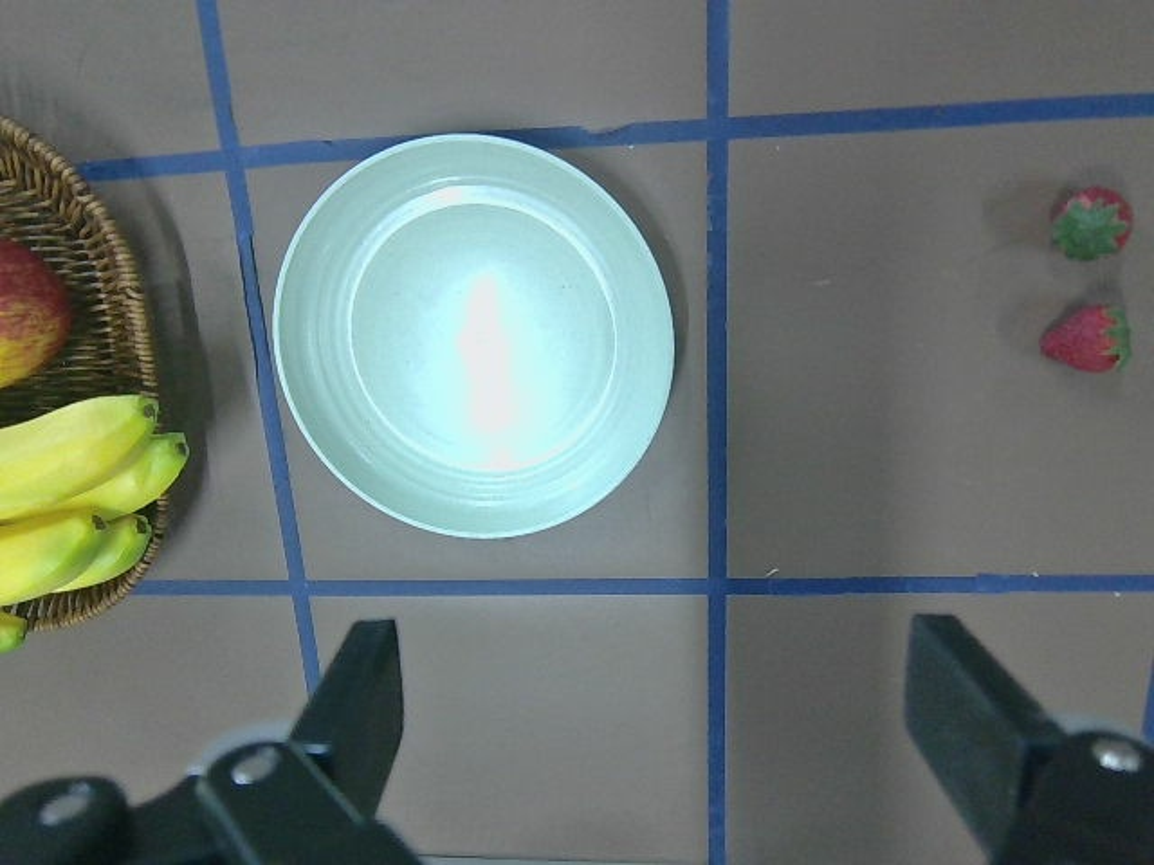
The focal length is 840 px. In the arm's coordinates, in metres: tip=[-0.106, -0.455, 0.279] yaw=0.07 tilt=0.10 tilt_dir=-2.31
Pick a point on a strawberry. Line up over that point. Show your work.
Strawberry: at (1088, 341)
Spot straight below the gripper: (664, 367)
Offset right in the image ≈ 0.191 m
Offset up in the image ≈ 0.013 m
Image right, in the arm's axes = (cos(yaw), sin(yaw)) = (cos(0.07), sin(0.07)) = (0.998, 0.070)
Image up, in the arm's axes = (-sin(yaw), cos(yaw)) = (-0.070, 0.998)
Move = offset right × image right + offset up × image up = 0.191 × (0.998, 0.070) + 0.013 × (-0.070, 0.998) = (0.190, 0.026) m
Target = tip + move = (-0.106, -0.455) + (0.190, 0.026) = (0.084, -0.429) m
Length of the move = √(0.190² + 0.026²) = 0.192 m
Lined up before moving (within 0.02 m)? 0.192 ≥ 0.02, so no
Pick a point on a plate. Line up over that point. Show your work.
Plate: at (475, 323)
Spot straight below the gripper: (664, 367)
Offset right in the image ≈ -0.096 m
Offset up in the image ≈ 0.019 m
Image right, in the arm's axes = (cos(yaw), sin(yaw)) = (cos(0.07), sin(0.07)) = (0.998, 0.070)
Image up, in the arm's axes = (-sin(yaw), cos(yaw)) = (-0.070, 0.998)
Move = offset right × image right + offset up × image up = -0.096 × (0.998, 0.070) + 0.019 × (-0.070, 0.998) = (-0.097, 0.012) m
Target = tip + move = (-0.106, -0.455) + (-0.097, 0.012) = (-0.203, -0.443) m
Length of the move = √((-0.097)² + 0.012²) = 0.098 m
Lined up before moving (within 0.02 m)? 0.098 ≥ 0.02, so no
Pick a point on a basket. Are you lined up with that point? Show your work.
Basket: at (49, 208)
Spot straight below the gripper: (664, 367)
Offset right in the image ≈ -0.310 m
Offset up in the image ≈ 0.079 m
Image right, in the arm's axes = (cos(yaw), sin(yaw)) = (cos(0.07), sin(0.07)) = (0.998, 0.070)
Image up, in the arm's axes = (-sin(yaw), cos(yaw)) = (-0.070, 0.998)
Move = offset right × image right + offset up × image up = -0.310 × (0.998, 0.070) + 0.079 × (-0.070, 0.998) = (-0.315, 0.057) m
Target = tip + move = (-0.106, -0.455) + (-0.315, 0.057) = (-0.421, -0.398) m
Length of the move = √((-0.315)² + 0.057²) = 0.320 m
Lined up (within 0.02 m)? 0.320 ≥ 0.02, so no
